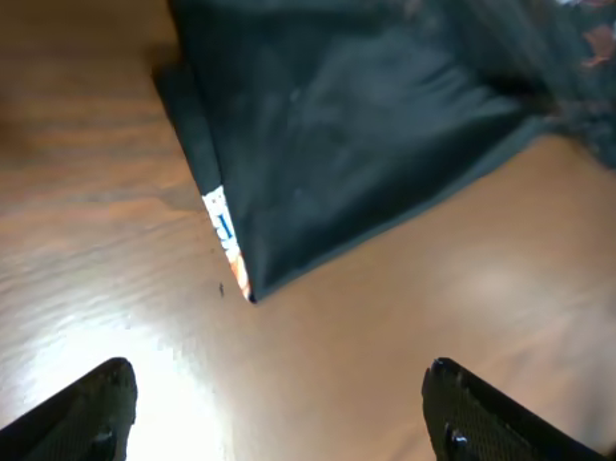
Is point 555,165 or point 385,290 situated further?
point 555,165

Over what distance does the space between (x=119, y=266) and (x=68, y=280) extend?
0.056ft

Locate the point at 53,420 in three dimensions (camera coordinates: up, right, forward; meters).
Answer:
(-0.029, -0.039, 0.064)

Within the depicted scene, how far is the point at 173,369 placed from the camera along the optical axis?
0.172 m

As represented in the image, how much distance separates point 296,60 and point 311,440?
18.3 cm

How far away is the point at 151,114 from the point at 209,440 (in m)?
0.139

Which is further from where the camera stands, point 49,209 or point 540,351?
point 540,351

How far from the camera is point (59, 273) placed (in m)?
0.142

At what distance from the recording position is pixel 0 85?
0.405ft

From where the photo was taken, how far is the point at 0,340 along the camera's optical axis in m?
0.135

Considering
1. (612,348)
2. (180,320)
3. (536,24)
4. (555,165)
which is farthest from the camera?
(612,348)

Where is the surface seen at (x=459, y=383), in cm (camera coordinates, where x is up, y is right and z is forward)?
(-3.0, 2.9, 8.6)

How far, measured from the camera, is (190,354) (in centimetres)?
17.5

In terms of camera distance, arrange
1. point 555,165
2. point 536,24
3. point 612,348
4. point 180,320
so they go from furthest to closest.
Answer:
1. point 612,348
2. point 555,165
3. point 536,24
4. point 180,320

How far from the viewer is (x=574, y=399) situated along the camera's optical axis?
15.15 inches

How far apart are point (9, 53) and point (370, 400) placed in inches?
8.86

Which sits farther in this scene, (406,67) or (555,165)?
(555,165)

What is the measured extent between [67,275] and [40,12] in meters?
0.084

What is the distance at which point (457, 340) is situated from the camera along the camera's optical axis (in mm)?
275

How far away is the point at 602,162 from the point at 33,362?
383 mm

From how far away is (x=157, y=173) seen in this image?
0.507 feet

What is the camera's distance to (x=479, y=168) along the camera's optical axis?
0.839 ft

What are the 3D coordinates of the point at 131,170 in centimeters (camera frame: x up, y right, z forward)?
(2.1, -6.3, 14.9)
